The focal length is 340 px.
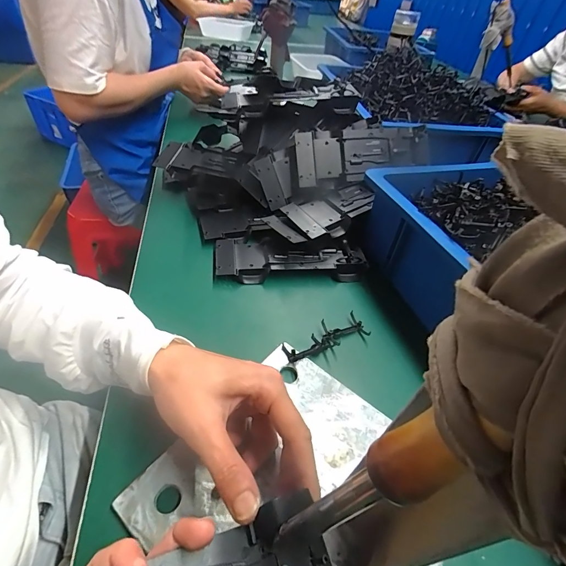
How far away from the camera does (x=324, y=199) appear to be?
0.472 meters

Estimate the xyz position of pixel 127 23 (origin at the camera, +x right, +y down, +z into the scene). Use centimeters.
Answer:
(-32.3, -53.8, 68.6)

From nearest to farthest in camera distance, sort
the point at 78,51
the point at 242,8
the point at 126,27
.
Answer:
1. the point at 78,51
2. the point at 126,27
3. the point at 242,8

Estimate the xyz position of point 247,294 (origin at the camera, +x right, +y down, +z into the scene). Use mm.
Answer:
(-44, 14, 411)

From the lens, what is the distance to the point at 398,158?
19.19 inches

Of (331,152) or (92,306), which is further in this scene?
(331,152)

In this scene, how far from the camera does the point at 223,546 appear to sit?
0.178 m

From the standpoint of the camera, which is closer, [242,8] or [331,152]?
[331,152]

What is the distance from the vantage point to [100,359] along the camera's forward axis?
10.71 inches

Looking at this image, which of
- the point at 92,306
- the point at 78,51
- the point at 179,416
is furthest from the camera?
the point at 78,51

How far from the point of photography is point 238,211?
516mm

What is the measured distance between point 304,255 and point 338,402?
0.640ft

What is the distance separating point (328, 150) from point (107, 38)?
0.514 meters

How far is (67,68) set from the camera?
1.986 feet

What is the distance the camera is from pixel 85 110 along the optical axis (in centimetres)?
65.3

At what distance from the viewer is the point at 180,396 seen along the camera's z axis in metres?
0.215

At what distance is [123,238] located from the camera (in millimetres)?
987

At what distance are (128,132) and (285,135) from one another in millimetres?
521

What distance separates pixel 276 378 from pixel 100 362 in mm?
153

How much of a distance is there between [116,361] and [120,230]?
0.828 m

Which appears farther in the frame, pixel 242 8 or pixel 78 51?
pixel 242 8

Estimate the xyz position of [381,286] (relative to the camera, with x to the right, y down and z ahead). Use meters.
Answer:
(0.126, 0.005, 0.435)

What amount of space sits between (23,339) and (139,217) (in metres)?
0.636
